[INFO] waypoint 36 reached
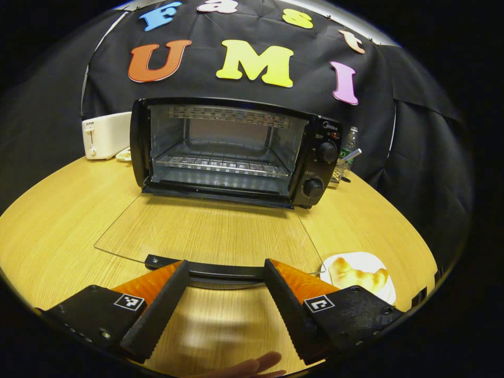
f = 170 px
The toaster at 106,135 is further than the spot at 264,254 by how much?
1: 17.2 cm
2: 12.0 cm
2: 12.0 cm
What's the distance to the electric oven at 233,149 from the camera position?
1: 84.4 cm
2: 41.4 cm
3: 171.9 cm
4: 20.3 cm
2: 41.4 cm
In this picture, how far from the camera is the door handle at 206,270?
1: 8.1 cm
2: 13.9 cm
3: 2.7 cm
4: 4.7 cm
2: 13.9 cm
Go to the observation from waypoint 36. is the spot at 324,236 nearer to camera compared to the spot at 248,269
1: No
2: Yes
1: No
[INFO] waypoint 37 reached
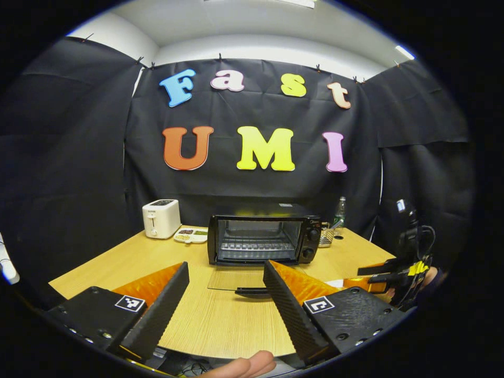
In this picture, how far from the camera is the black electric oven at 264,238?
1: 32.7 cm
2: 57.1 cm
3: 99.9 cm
2: 57.1 cm
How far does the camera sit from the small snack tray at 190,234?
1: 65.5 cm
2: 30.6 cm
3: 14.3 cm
1: 65.5 cm
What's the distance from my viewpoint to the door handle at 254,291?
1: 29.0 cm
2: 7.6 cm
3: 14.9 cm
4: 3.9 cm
1: 29.0 cm
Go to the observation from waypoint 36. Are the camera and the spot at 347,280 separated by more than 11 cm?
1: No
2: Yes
2: Yes
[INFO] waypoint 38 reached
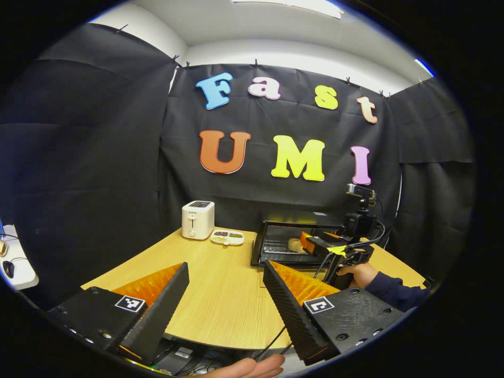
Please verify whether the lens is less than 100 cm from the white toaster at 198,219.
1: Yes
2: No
1: Yes
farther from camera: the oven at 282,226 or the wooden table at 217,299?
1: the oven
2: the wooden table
1: the oven
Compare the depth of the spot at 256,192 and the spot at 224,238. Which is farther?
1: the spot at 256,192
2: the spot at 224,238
1: the spot at 256,192
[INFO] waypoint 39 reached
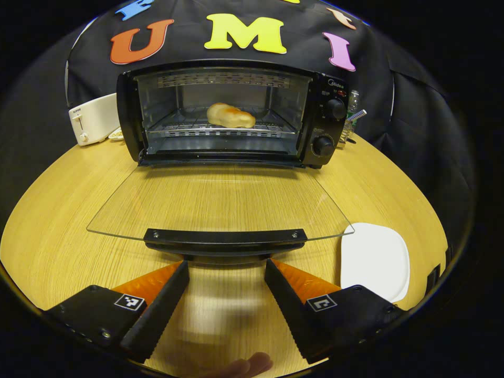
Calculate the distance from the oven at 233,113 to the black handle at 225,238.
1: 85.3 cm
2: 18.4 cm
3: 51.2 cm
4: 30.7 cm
2: 18.4 cm
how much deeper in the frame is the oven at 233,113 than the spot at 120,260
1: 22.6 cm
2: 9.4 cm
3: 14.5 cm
2: 9.4 cm
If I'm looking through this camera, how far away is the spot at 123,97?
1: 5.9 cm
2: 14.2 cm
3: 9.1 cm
2: 14.2 cm
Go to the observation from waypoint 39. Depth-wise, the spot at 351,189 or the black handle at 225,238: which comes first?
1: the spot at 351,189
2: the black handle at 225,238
2: the black handle at 225,238
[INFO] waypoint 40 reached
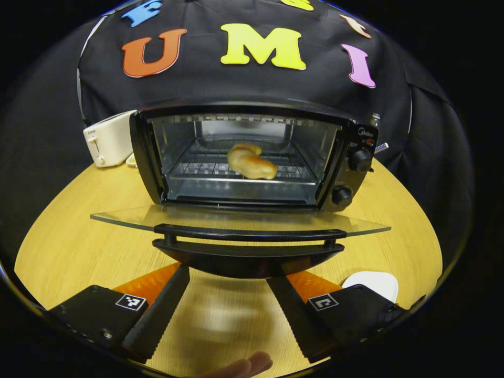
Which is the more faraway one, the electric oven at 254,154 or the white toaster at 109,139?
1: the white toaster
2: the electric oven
1: the white toaster
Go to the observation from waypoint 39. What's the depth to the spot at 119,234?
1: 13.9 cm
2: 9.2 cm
1: 13.9 cm
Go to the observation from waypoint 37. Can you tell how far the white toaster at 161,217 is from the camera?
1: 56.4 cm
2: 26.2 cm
1: 56.4 cm
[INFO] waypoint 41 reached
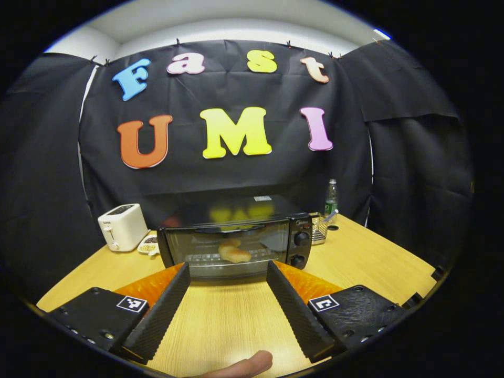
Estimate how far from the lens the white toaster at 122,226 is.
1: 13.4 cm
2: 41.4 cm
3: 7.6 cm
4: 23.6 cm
2: 41.4 cm
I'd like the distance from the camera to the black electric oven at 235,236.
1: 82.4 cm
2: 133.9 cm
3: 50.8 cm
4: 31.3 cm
4: 31.3 cm
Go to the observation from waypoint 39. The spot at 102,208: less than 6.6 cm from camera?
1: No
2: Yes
1: No
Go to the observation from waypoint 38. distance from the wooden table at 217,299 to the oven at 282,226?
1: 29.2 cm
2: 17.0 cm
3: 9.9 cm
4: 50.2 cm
1: 29.2 cm
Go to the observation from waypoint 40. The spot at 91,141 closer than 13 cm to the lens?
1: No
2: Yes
1: No
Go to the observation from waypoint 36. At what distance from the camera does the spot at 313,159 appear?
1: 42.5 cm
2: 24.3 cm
2: 24.3 cm
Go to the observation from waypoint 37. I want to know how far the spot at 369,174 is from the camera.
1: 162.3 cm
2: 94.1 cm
2: 94.1 cm
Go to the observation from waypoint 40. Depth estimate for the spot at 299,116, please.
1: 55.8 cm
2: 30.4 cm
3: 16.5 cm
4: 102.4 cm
3: 16.5 cm
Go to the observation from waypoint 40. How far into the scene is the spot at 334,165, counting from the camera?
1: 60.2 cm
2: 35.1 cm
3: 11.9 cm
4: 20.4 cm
4: 20.4 cm
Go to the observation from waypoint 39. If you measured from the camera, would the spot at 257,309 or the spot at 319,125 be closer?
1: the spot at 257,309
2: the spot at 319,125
1: the spot at 257,309
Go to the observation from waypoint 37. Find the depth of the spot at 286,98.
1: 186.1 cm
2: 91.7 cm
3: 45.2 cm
2: 91.7 cm
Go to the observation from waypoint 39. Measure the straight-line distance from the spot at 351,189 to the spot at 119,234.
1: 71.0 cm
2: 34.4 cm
2: 34.4 cm
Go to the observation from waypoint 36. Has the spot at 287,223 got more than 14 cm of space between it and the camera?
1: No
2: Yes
2: Yes
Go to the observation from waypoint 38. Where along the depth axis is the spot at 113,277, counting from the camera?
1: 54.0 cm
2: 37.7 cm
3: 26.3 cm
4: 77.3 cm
3: 26.3 cm
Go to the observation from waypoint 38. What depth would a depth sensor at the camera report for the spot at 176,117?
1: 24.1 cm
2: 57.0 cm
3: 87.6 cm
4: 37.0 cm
3: 87.6 cm
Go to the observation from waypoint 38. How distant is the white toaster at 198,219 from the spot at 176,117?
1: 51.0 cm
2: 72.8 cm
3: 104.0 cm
2: 72.8 cm
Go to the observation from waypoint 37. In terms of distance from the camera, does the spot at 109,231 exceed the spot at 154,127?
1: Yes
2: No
2: No
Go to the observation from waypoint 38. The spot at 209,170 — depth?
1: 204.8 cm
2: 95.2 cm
2: 95.2 cm
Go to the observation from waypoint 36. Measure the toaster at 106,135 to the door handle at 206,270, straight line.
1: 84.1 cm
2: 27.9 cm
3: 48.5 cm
3: 48.5 cm
